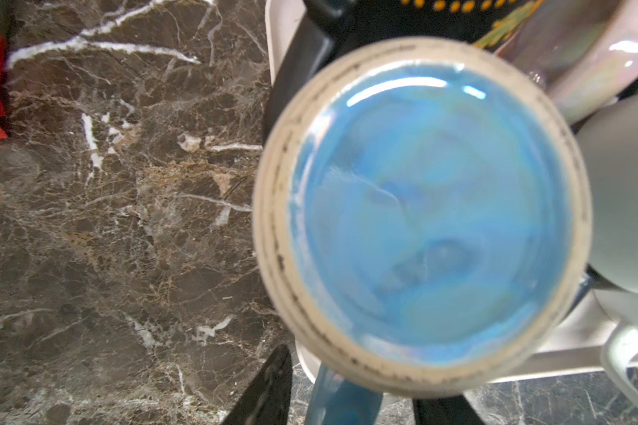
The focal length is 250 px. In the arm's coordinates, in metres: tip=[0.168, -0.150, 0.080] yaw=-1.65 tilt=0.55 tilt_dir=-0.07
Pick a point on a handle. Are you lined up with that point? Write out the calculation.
Handle: pixel (627, 341)
Spot straight below the gripper: (347, 309)
Gap right in the picture ≈ 0.166 m
Gap up in the picture ≈ -0.012 m
Picture right, in the arm's axes = (cos(yaw), sin(yaw)) = (cos(-1.65), sin(-1.65)) = (-0.079, -0.997)
Picture up, in the arm's axes = (-sin(yaw), cos(yaw)) = (0.997, -0.079)
Move = gap right · picture right + gap up · picture up = 0.166 · (-0.079, -0.997) + (-0.012) · (0.997, -0.079) = (-0.025, -0.165) m
Target = tip + move = (0.168, -0.150) + (-0.025, -0.165) = (0.143, -0.315) m
Length of the move = √((-0.025)² + (-0.165)²) = 0.167 m
Lined up (within 0.02 m)? 0.167 ≥ 0.02, so no
